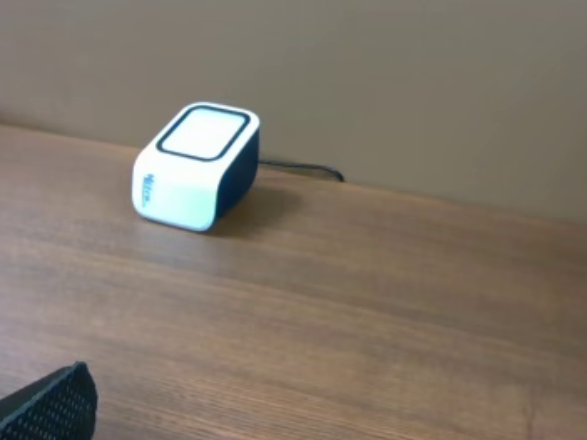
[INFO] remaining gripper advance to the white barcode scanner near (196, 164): 390 millimetres
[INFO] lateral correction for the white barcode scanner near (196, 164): left
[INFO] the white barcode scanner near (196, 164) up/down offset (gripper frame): down by 109 millimetres
